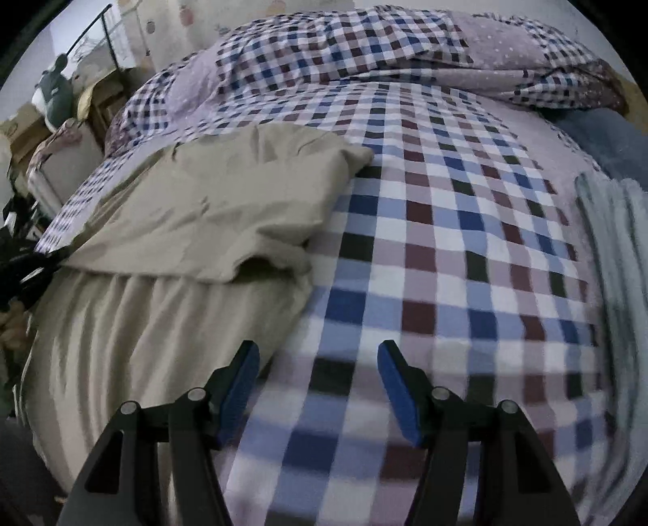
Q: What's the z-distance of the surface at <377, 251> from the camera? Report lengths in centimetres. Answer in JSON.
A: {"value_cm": 18.1}
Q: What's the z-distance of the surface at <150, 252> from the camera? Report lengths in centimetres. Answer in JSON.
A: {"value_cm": 20.4}
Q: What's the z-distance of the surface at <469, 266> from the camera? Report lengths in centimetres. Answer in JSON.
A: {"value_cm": 16.7}
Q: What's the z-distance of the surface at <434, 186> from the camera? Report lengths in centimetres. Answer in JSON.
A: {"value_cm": 21.3}
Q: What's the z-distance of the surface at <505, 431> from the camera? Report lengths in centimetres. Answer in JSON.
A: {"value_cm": 4.8}
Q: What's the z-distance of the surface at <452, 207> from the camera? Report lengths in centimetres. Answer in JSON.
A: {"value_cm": 19.7}
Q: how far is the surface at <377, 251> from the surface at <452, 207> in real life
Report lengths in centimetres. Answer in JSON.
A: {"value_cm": 9.2}
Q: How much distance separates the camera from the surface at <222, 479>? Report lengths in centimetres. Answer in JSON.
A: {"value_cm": 9.6}
